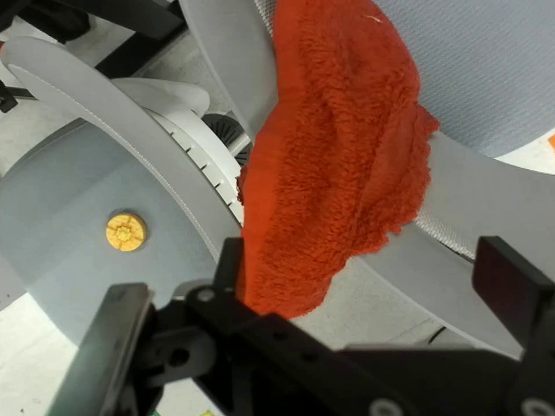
Does pixel (305, 53) or pixel (10, 248) sit farther from the camera?
(A) pixel (305, 53)
(B) pixel (10, 248)
Answer: (B) pixel (10, 248)
I need to know: is pixel (488, 86) nearer the camera than pixel (117, 122) is?
(A) No
(B) Yes
Answer: (A) No
Which one is more in the foreground, pixel (451, 362) or pixel (52, 192)?
(A) pixel (52, 192)
(B) pixel (451, 362)
Answer: (B) pixel (451, 362)
Depth reading at pixel (480, 28)?
(A) 83.4 centimetres
(B) 58.4 centimetres
(C) 119.2 centimetres
Answer: (B) 58.4 centimetres
Find the real distance, not the image one, between pixel (488, 86) and pixel (305, 53).
(A) 48.4 centimetres
(B) 23.9 centimetres
Answer: (A) 48.4 centimetres
